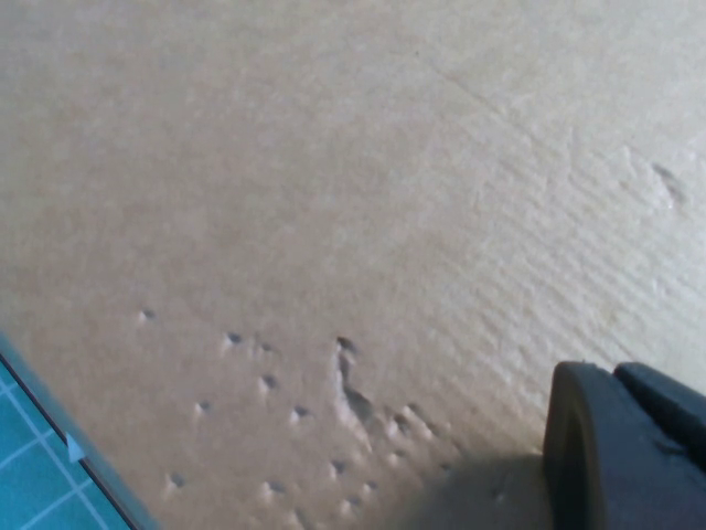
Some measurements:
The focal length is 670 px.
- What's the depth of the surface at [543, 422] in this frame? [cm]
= 11.8
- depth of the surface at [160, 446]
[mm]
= 110
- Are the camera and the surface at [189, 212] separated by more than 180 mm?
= No
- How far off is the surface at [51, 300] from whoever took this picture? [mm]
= 122
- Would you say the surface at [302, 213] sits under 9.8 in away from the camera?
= Yes
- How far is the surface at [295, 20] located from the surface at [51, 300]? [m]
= 0.092
